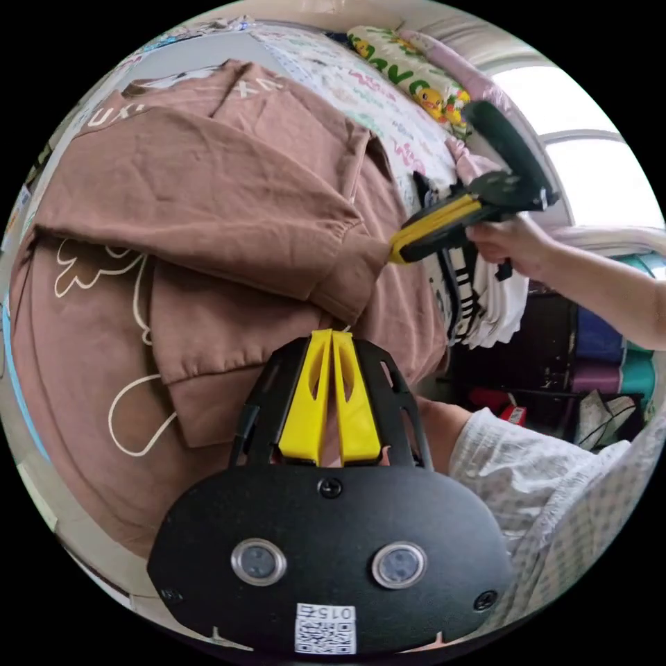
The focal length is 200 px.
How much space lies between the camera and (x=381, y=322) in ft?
0.783

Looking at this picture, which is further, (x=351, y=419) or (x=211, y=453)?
(x=211, y=453)

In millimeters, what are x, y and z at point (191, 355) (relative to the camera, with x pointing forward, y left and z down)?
(122, 106, 11)

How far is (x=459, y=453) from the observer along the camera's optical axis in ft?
0.921

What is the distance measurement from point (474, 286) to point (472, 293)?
0.016 meters

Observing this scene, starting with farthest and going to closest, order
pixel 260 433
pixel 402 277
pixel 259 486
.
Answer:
pixel 402 277, pixel 260 433, pixel 259 486

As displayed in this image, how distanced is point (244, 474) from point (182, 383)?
0.372 ft

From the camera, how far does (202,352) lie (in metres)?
0.126

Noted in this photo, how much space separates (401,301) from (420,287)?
0.198 feet

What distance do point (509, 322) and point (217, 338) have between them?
54.0cm

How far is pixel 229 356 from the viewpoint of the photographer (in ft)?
0.447

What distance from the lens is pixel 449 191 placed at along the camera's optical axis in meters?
0.287

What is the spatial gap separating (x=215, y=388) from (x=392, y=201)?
352mm

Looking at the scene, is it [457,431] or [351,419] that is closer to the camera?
[351,419]

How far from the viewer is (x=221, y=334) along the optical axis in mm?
135

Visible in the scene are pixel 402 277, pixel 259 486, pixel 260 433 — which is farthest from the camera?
pixel 402 277

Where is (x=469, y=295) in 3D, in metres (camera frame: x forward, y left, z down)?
(0.365, -0.297, -0.099)

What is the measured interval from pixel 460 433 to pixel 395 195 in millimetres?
446

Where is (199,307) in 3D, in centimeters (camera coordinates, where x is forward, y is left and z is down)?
(12.7, 10.3, -2.5)

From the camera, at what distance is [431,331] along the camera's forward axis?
0.289 m

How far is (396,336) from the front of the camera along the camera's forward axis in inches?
10.05

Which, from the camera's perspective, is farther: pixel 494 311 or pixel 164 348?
pixel 494 311

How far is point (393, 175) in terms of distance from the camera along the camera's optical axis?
0.263 metres
